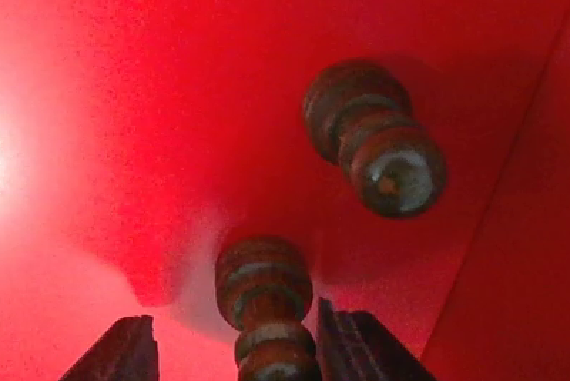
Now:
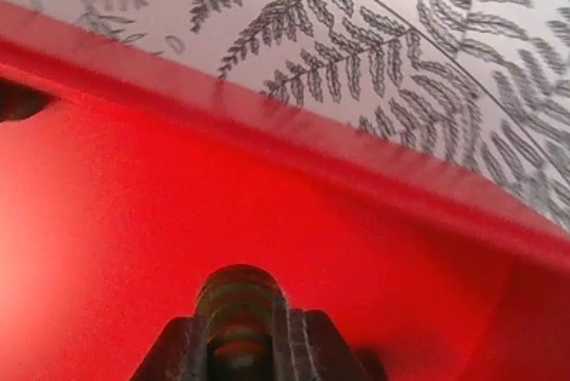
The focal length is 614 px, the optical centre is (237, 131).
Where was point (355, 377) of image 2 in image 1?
on the gripper
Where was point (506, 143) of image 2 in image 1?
out of view
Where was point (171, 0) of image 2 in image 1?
out of view
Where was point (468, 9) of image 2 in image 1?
out of view
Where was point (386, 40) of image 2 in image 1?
out of view
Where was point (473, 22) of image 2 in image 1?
out of view
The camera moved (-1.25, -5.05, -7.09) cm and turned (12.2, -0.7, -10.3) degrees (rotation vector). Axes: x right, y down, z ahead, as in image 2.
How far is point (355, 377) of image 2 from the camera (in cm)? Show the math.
Match in image 1: it moves with the camera, so can't triangulate
Depth by eye ≈ 6.7 cm
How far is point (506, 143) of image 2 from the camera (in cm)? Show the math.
Match in image 1: out of view, so can't triangulate
Depth by eye ≈ 15.1 cm
